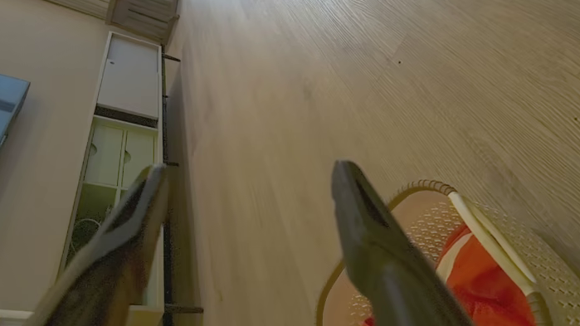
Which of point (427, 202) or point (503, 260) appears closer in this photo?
point (503, 260)

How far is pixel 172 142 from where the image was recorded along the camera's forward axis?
2513 millimetres

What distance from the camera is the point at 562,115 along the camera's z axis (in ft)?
1.637

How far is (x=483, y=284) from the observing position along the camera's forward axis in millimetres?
454

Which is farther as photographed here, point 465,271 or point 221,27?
point 221,27

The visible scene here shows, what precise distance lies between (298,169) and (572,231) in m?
0.636

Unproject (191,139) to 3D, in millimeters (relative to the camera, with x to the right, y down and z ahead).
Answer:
(-513, -117, 2101)

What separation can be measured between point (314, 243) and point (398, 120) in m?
0.343

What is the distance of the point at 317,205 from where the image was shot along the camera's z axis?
0.943m

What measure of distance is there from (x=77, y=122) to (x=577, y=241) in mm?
2535

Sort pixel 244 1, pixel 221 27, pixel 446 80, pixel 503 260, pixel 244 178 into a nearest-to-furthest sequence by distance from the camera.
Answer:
pixel 503 260 → pixel 446 80 → pixel 244 178 → pixel 244 1 → pixel 221 27

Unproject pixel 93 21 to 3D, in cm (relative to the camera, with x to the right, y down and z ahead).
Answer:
(-179.7, -128.7, 346.5)

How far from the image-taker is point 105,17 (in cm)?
341.5

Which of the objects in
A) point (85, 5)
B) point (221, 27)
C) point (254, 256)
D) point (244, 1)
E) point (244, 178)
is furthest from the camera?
point (85, 5)

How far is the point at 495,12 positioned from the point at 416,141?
0.226 m

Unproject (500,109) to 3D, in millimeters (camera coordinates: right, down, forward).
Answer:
(279, -72, 571)

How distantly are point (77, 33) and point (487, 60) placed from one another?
11.322 ft

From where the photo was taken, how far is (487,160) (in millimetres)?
581

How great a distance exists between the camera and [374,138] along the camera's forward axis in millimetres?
797

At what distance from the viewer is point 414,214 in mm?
490

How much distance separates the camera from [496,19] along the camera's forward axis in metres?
0.590

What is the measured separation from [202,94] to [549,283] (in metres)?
1.871

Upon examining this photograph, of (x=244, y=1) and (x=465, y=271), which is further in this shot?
(x=244, y=1)
